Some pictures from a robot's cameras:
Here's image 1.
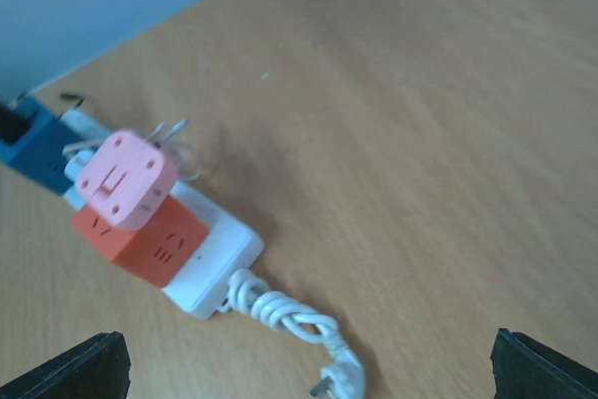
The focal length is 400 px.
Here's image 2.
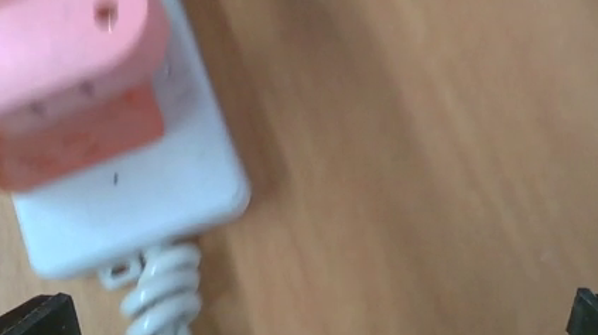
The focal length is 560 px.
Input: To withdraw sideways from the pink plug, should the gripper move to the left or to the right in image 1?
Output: Right.
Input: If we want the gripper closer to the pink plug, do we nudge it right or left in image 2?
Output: Left.
